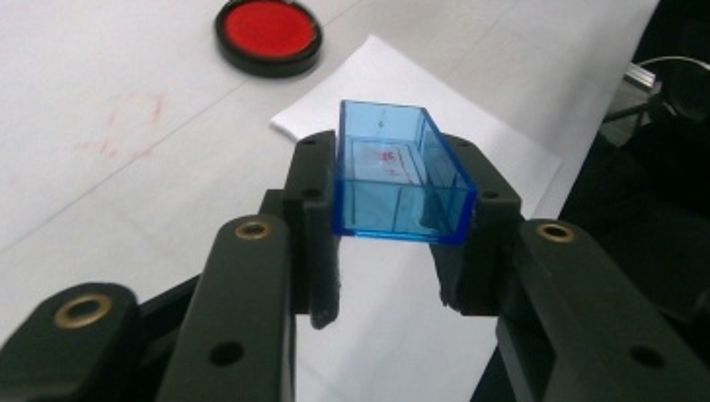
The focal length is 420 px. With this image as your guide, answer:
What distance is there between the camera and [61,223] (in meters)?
0.192

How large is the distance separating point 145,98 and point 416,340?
0.644 ft

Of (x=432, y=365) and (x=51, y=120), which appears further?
(x=51, y=120)

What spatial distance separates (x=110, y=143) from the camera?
0.219 m

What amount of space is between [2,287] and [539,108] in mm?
320

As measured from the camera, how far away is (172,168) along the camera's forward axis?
0.715ft

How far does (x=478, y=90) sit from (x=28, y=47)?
27.9 centimetres

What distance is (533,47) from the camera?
33.8 cm

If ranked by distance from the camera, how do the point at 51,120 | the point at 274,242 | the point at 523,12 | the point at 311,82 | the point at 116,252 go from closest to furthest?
the point at 274,242 < the point at 116,252 < the point at 51,120 < the point at 311,82 < the point at 523,12

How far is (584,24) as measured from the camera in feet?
1.224

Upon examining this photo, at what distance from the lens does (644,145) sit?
1.273 feet

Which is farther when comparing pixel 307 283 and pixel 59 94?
pixel 59 94

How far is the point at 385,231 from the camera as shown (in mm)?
86

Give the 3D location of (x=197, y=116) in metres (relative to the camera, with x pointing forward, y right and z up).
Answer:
(0.239, -0.089, 0.048)

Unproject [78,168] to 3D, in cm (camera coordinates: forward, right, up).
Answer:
(20.8, -13.7, 1.6)

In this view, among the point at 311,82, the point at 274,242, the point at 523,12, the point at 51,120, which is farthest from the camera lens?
the point at 523,12

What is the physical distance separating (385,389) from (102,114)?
202mm

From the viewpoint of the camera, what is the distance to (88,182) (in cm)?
20.5

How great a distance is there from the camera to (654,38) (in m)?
0.916

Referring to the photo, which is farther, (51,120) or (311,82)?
(311,82)

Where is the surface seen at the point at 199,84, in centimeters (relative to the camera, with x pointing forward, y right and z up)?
(25.2, -9.2, 6.9)

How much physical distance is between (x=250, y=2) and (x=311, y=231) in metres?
0.248

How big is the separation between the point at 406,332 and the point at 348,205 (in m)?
0.128
